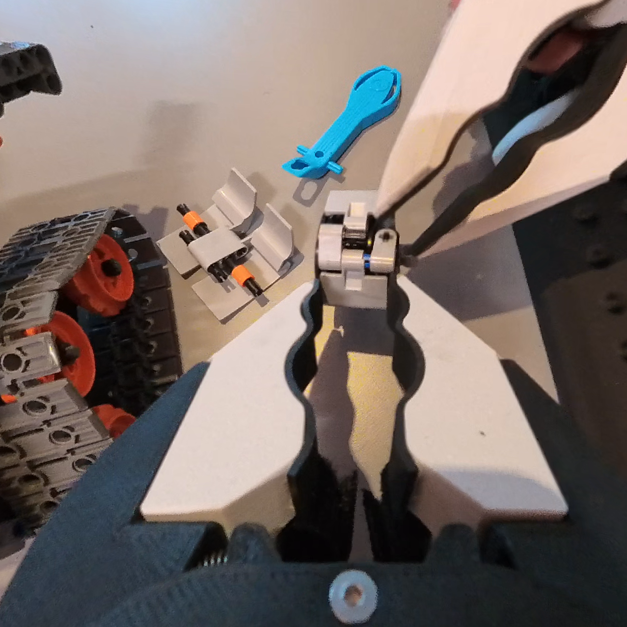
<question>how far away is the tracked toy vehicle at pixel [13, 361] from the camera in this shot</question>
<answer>11.9 centimeters</answer>
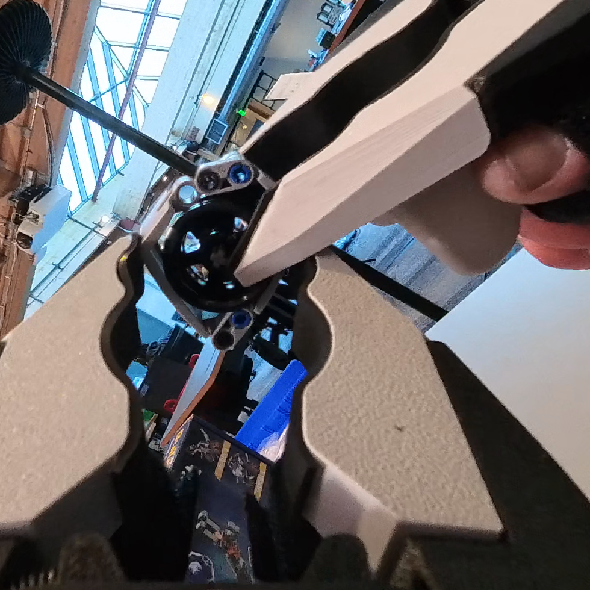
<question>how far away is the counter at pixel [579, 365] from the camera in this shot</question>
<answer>42.2 centimeters</answer>
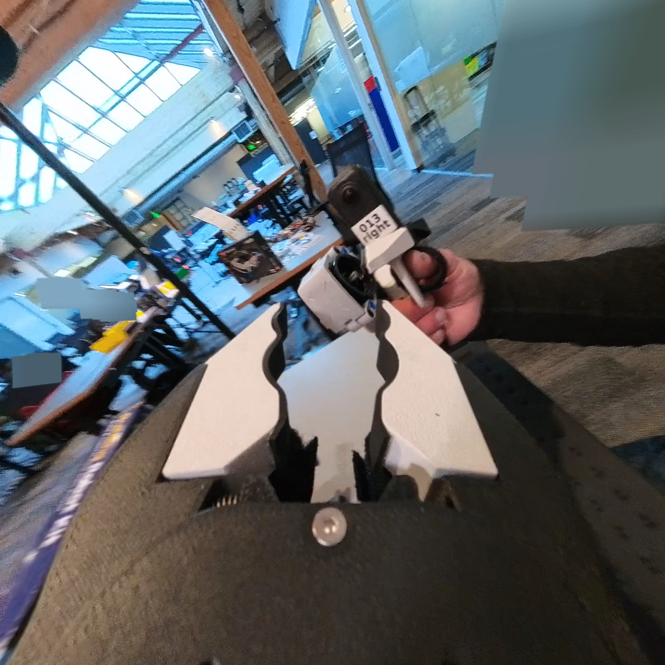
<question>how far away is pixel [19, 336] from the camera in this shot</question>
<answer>499.4 centimeters</answer>
